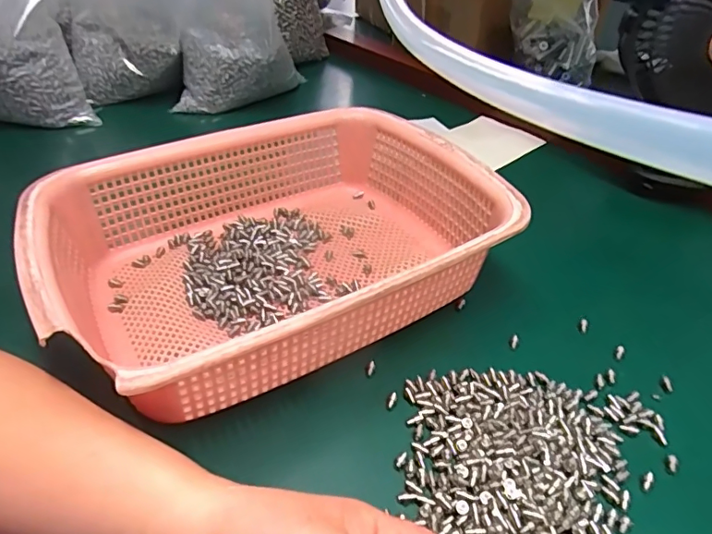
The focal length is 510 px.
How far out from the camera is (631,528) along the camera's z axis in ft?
0.838

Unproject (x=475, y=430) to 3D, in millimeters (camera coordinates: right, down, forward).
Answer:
(67, 92, 289)

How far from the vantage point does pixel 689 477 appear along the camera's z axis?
0.279m

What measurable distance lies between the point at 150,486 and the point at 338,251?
0.242m

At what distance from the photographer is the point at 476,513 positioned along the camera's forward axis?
9.95 inches

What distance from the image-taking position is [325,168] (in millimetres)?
465

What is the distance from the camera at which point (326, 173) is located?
0.468m

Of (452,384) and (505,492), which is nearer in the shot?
(505,492)

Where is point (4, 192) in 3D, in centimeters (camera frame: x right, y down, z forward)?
(-43.8, -9.2, 63.7)

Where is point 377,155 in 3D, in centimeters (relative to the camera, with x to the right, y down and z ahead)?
(1.9, -9.9, 45.8)

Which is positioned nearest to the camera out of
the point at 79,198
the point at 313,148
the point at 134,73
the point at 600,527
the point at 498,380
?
the point at 600,527

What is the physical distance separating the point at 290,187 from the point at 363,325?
0.644 ft

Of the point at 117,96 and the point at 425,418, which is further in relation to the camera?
the point at 117,96

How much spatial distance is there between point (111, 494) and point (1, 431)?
2.52 inches

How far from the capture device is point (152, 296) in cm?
36.0

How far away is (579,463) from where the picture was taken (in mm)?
276

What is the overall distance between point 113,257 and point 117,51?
329 millimetres

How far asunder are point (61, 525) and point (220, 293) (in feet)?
0.599

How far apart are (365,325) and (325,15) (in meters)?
0.692

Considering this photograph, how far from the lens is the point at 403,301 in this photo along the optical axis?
0.312 metres

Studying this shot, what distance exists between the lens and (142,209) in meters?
0.397

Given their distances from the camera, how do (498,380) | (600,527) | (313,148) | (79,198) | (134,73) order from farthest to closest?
(134,73) → (313,148) → (79,198) → (498,380) → (600,527)

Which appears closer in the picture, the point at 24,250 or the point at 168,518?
the point at 168,518
